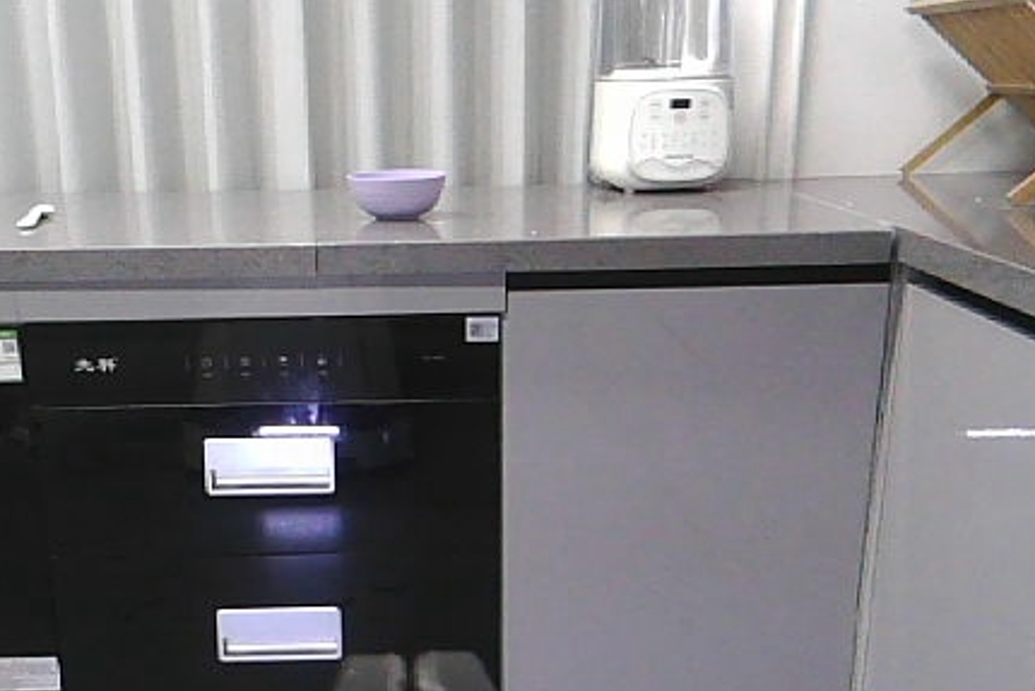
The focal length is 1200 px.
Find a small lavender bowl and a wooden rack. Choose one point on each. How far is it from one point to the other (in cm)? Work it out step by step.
Small lavender bowl: at (398, 196), depth ~ 155.7 cm
Wooden rack: at (1026, 56), depth ~ 166.7 cm
Gap in the image plane ~ 89.0 cm
Depth gap = 166.7 - 155.7 = 11.0 cm
Straight-line distance = sqrt(gap in the image plane**2 + depth gap**2) = sqrt(89.0**2 + 11.0**2) = 89.7 cm
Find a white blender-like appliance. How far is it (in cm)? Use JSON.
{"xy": [658, 66], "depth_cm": 185.1}
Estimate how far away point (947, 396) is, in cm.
130.0
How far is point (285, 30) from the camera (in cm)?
194.3
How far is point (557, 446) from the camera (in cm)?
150.5
